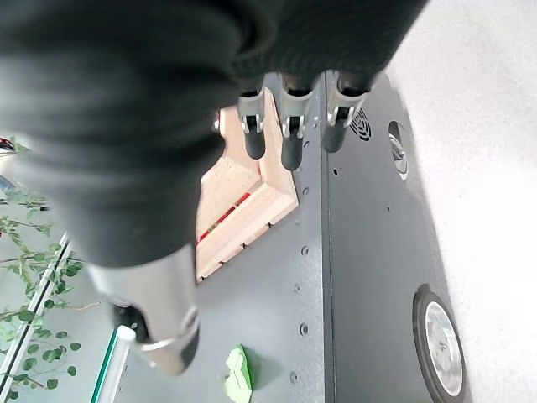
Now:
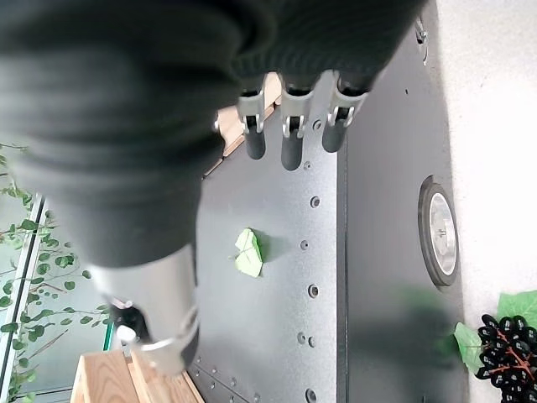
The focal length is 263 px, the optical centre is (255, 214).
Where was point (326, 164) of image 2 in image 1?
[312, 291]
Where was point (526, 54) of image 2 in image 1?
[496, 171]
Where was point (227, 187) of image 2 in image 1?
[223, 294]
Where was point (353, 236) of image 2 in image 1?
[341, 370]
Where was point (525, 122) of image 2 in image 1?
[506, 233]
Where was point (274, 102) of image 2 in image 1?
[267, 222]
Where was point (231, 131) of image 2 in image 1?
[228, 243]
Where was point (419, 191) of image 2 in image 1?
[412, 303]
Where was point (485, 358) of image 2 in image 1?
out of view
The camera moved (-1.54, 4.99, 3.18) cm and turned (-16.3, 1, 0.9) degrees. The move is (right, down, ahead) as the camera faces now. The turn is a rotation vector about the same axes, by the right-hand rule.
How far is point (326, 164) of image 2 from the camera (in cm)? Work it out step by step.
In image 1: (312, 291)
Lens distortion: small
Without the rotation = (312, 291) rotated by (16.3, -1, -0.9) degrees = (306, 213)
Disparity in y = 213 - 164 = 49 px
Pixels from centre = 213 - 214 = -1 px
Depth = (focal length × move down - pixels from centre × move ahead) / disparity = (263 × 4.99 - (-1) × 3.18) / 49 = (1312.37 - (-3.18)) / 49 = 1315.55 / 49 = 26.8 cm
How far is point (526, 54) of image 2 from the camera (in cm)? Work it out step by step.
In image 1: (496, 171)
Lens distortion: too large to triangulate
Depth ≈ 49.9 cm
